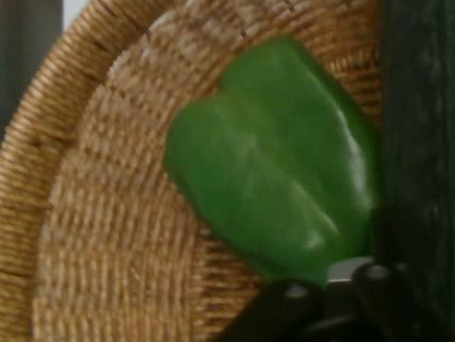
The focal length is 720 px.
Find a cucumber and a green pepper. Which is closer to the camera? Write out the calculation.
Cucumber: at (452, 79), depth ≈ 16.8 cm
Green pepper: at (273, 163), depth ≈ 21.6 cm
Comparison: 16.8 < 21.6
Answer: cucumber
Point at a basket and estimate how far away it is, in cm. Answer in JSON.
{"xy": [89, 199], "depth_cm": 27.2}
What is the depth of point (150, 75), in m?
0.277
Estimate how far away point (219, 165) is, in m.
0.218
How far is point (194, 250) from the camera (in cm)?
28.8
